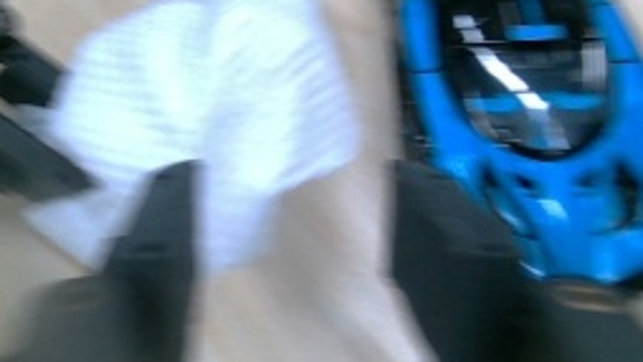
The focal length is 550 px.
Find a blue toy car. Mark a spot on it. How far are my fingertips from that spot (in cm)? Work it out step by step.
Where the fingertips would meet: at (290, 203), depth: about 11.2 cm
Blue toy car: at (540, 117), depth: about 14.0 cm
Forward = object depth - fingertip depth = 14.0 - 11.2 = 2.8 cm
Right of the fingertips: about 6.6 cm
Down from the fingertips: about -2.0 cm
Total distance = sqrt(forward^2 + right^2 + down^2) = sqrt(2.8^2 + 6.6^2 + (-2.0)^2) = 7.4 cm
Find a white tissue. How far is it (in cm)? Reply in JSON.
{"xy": [206, 82], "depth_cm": 13.4}
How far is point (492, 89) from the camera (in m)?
0.15
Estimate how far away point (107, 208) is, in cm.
15.2
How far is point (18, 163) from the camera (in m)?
0.14
